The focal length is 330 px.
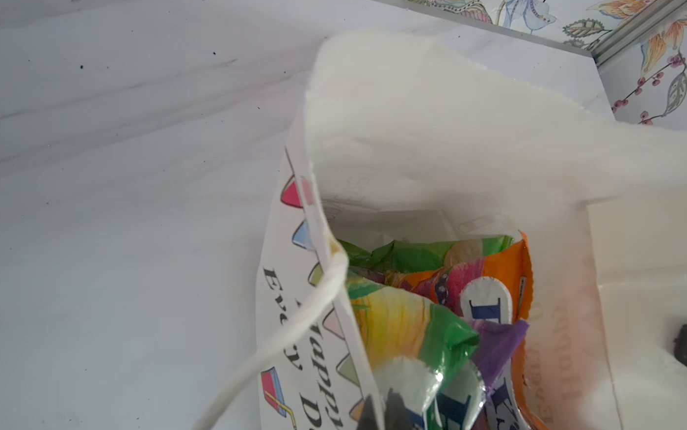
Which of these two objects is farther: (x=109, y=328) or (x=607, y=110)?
(x=607, y=110)

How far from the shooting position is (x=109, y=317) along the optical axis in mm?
276

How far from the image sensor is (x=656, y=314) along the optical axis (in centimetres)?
14.0

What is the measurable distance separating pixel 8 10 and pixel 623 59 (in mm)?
968

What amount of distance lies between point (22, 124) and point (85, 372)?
190 millimetres

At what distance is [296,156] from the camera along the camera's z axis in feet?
0.32

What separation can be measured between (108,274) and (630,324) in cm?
35.5

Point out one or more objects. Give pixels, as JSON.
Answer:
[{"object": "white cord handle", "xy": [276, 348]}]

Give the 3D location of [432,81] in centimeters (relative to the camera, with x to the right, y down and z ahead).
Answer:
(3.1, -4.2, 10.9)

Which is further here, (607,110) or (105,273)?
(607,110)

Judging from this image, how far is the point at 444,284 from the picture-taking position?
0.16 meters

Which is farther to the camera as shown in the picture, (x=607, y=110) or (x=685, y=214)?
(x=607, y=110)

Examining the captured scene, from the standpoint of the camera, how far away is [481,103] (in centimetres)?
12.3

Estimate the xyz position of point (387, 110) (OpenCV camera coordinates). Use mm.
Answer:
(17, -36, 121)

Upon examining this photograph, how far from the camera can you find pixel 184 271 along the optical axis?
0.30 meters

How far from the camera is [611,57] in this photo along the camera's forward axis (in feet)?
2.21

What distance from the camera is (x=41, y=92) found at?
1.023ft

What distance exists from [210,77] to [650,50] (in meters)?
0.82
